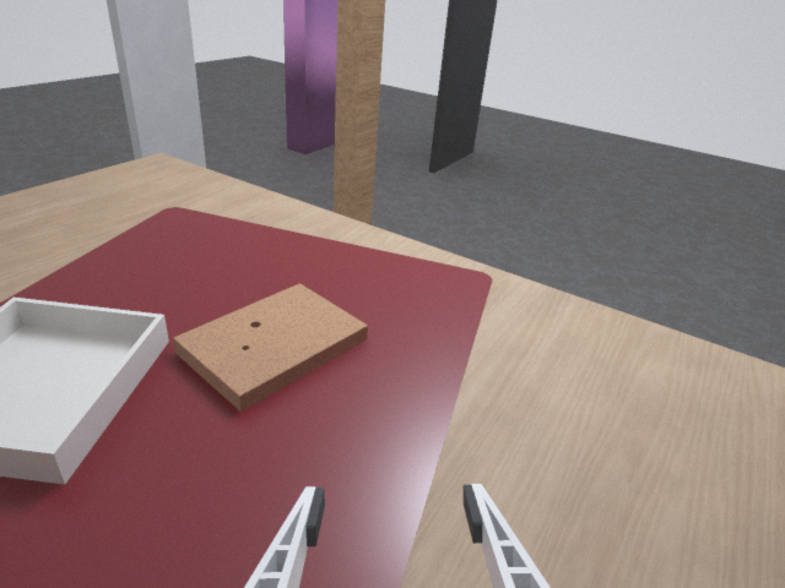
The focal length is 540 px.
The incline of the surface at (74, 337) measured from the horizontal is 1 degree.
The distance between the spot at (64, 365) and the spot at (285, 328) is 14.8cm.
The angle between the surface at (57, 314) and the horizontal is 90 degrees.
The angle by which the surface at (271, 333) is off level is 0 degrees.
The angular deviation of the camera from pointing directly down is 58 degrees.
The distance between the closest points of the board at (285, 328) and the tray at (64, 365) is 1.0cm.
